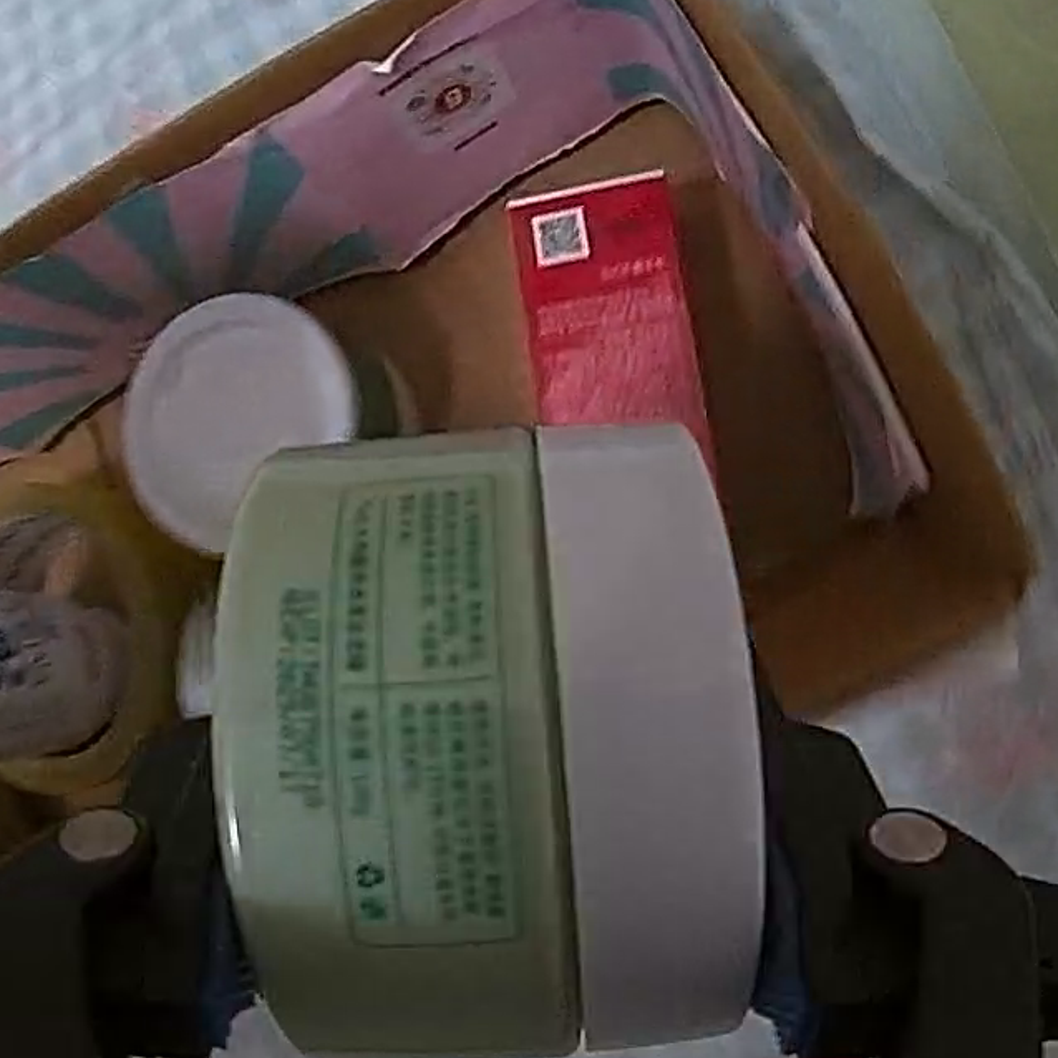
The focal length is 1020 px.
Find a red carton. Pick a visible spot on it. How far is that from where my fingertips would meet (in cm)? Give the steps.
Where the fingertips would meet: pixel (497, 666), depth ≈ 12.9 cm
Red carton: pixel (596, 251), depth ≈ 24.9 cm
Ahead = object depth - fingertip depth = 24.9 - 12.9 = 12.0 cm
Right of the fingertips ≈ 2.5 cm
Down from the fingertips ≈ -7.0 cm
Straight-line distance = √(ahead² + right² + down²) = √(12.0² + 2.5² + (-7.0)²) = 14.1 cm
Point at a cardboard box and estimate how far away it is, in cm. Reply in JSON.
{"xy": [836, 566], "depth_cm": 23.6}
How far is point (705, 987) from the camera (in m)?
0.08
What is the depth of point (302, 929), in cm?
7.6
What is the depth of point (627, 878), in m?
0.07
